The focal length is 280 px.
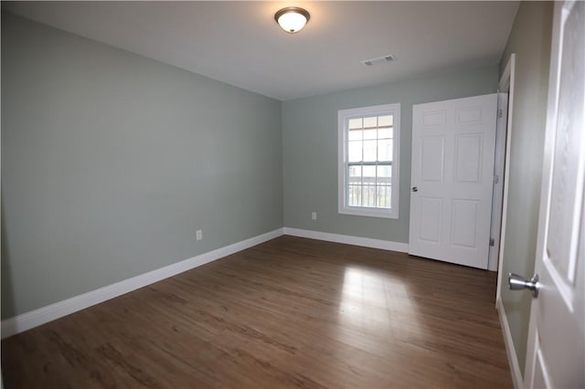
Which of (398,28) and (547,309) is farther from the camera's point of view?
(398,28)

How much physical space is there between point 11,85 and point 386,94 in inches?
159

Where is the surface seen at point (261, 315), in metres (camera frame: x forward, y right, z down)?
(2.43, -0.27, 1.06)

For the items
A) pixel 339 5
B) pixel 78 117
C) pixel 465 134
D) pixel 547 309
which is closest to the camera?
pixel 547 309

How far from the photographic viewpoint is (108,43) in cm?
262

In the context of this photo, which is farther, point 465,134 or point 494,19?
point 465,134

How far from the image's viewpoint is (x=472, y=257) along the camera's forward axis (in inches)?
134

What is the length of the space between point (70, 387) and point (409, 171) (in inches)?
159

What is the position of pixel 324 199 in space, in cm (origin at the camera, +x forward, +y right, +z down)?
(473, 55, 9)

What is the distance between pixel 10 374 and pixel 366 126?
14.7 feet

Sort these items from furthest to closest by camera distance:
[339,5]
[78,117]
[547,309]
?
1. [78,117]
2. [339,5]
3. [547,309]

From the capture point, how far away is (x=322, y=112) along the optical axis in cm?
461

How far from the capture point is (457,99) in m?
3.37

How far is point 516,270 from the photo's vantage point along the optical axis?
1835 mm

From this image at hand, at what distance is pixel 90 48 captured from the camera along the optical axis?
2518 mm

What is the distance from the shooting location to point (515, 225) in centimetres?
197

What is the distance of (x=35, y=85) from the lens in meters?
2.21

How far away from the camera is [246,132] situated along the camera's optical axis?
4.28 m

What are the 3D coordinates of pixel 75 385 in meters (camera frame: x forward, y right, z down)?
(1.67, -1.31, 1.15)

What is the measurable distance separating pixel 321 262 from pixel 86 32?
3438 millimetres

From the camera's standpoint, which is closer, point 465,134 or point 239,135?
point 465,134

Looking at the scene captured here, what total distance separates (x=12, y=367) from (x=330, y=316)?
2237mm

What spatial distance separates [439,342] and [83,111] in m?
3.50
